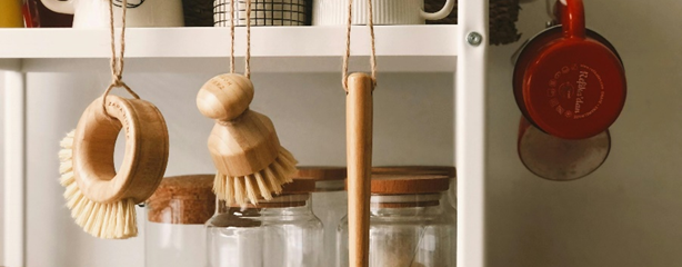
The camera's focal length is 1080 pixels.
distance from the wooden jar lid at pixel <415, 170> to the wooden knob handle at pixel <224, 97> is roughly 26.9 cm
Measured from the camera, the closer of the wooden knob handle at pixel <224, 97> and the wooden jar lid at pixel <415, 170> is the wooden knob handle.
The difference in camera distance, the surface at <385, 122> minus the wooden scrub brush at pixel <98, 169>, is 26.0 cm.
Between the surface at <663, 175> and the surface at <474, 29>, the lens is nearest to the surface at <474, 29>.
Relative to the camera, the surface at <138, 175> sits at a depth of 75.9 cm.
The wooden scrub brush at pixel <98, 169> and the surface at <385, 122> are 34.3 cm apart.
